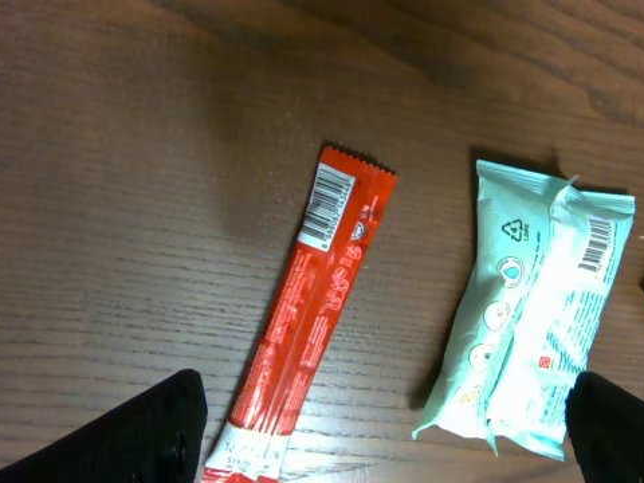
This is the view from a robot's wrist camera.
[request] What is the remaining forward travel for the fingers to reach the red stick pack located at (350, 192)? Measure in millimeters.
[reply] 99 mm.
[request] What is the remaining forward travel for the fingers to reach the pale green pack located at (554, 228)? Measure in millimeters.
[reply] 96 mm.
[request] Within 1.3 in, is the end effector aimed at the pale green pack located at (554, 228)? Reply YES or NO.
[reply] NO.
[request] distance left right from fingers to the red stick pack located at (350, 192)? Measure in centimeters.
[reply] Left 1.2 cm.
